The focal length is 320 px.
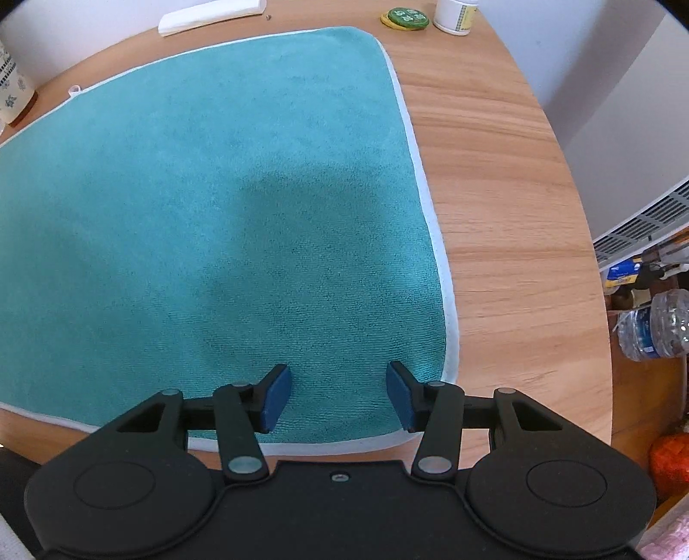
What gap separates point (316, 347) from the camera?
154mm

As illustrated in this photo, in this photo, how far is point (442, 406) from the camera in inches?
3.24

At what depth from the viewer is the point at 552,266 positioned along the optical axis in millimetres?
171

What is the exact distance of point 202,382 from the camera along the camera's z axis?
15.1 centimetres

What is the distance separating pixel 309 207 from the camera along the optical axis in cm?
17.0

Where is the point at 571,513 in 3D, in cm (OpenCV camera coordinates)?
(3.9, 3.7, 3.6)

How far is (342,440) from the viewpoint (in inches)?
5.73

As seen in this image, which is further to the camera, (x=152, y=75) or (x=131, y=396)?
(x=152, y=75)

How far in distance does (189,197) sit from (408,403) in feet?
0.553

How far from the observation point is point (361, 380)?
0.151 m

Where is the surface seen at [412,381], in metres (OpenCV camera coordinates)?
(0.023, 0.028, 0.106)

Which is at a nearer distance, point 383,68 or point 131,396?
point 131,396

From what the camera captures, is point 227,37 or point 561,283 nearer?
point 561,283

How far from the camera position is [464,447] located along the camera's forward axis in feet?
0.451

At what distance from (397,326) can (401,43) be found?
0.240m

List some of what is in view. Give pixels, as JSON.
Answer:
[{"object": "small white pot", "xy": [454, 17]}, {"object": "folded white tissue", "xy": [211, 17]}, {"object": "green round lid", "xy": [407, 17]}]

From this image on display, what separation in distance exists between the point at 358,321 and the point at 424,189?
0.085 metres

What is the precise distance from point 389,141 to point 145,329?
0.183 m
